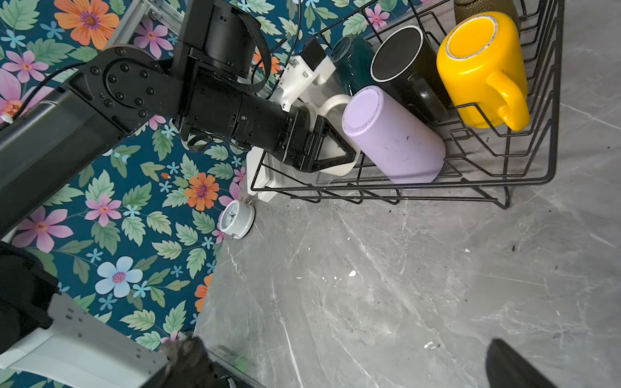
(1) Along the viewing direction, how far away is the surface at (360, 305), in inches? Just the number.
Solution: 15.8
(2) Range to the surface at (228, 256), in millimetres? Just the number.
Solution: 749
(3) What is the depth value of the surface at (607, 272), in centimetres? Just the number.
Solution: 21.8
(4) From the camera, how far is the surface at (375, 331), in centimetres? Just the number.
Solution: 36.9
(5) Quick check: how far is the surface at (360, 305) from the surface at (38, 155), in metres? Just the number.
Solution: 0.378
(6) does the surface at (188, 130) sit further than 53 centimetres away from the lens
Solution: No
